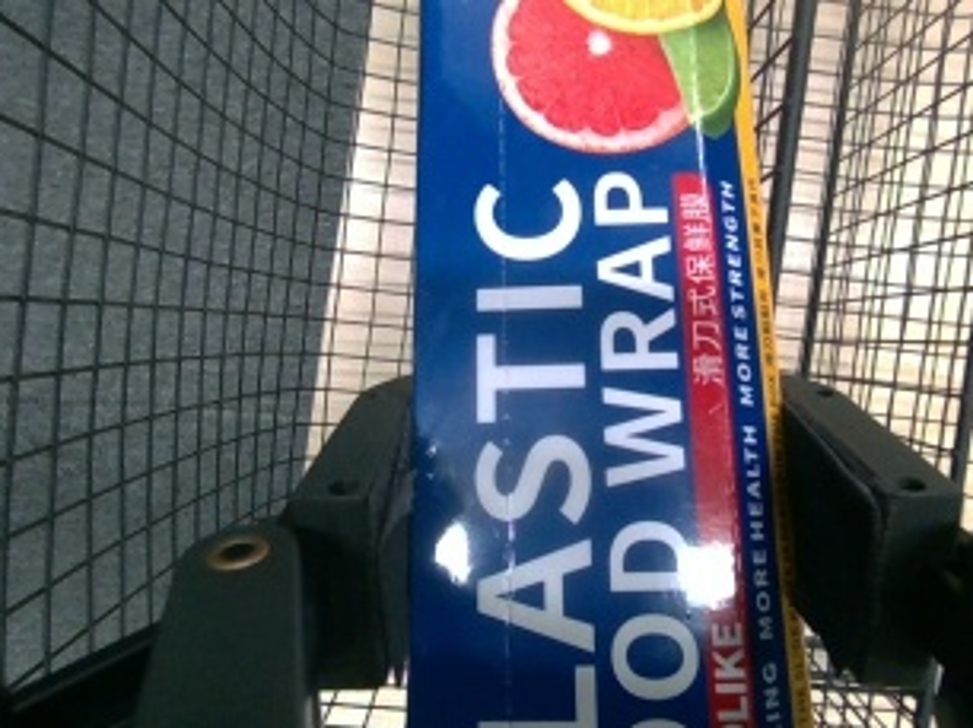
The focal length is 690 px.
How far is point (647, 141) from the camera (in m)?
0.09
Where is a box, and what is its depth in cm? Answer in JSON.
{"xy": [605, 631], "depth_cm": 8.3}
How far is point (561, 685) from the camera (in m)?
0.08
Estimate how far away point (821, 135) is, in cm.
29.7
